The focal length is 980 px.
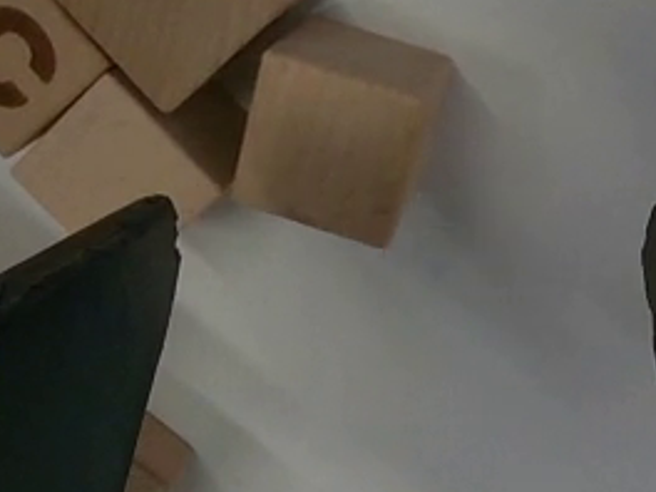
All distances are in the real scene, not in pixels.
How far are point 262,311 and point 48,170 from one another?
5.9cm

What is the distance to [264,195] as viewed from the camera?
176 mm

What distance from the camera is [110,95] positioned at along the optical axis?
0.175 m

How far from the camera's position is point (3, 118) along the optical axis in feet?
0.598

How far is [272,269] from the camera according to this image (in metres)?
0.217

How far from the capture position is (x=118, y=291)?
13.0 cm

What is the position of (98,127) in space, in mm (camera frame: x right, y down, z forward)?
(-41, -21, 178)

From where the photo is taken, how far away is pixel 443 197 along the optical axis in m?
0.200

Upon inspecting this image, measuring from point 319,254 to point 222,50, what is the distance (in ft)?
0.196

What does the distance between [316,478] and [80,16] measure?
0.122 meters

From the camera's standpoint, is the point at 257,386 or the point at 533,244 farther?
the point at 257,386

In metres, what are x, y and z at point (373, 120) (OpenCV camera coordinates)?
(0.008, -0.021, 0.165)

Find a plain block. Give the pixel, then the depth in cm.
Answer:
(344, 127), 16.7 cm

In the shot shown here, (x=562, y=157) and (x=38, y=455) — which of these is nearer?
(x=38, y=455)

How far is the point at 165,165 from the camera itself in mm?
178

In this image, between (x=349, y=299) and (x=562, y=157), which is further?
(x=349, y=299)

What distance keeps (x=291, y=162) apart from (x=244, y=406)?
0.081 m

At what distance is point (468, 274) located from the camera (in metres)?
0.206
